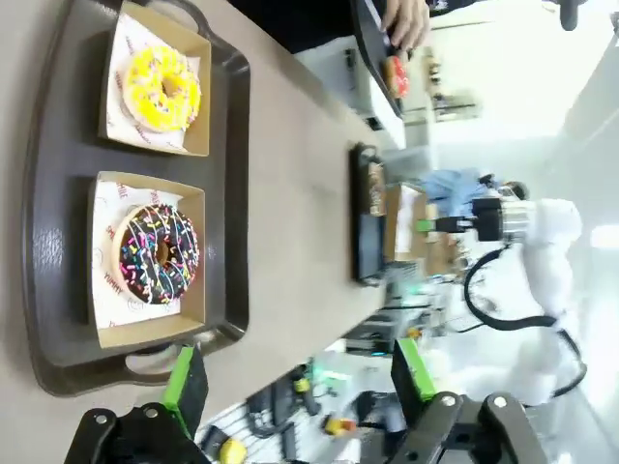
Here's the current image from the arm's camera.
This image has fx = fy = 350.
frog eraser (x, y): can't see any frog eraser
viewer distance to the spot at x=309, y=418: 38.3 inches
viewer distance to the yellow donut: 12.2 inches
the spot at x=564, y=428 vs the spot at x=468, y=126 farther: the spot at x=468, y=126
